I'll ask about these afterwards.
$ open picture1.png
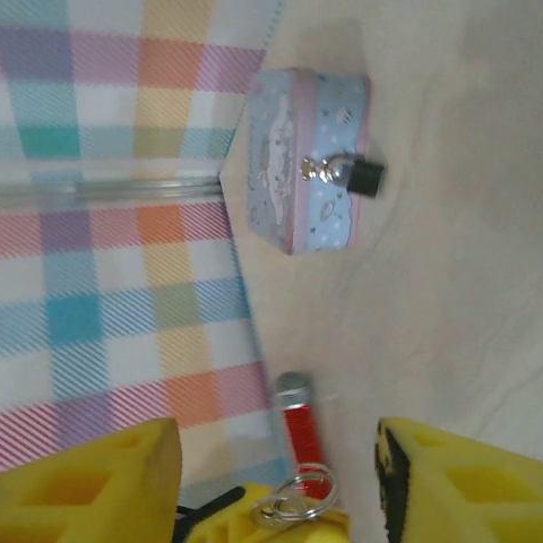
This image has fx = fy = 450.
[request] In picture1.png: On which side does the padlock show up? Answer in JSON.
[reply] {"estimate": "right"}
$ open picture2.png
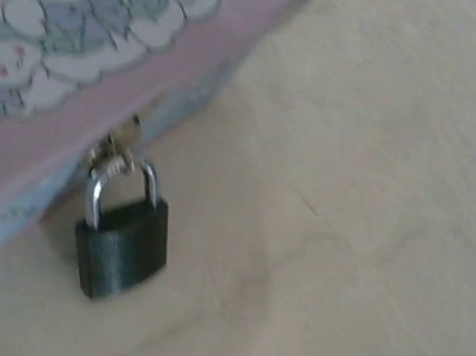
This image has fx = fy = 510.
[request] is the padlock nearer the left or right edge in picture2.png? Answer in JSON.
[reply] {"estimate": "left"}
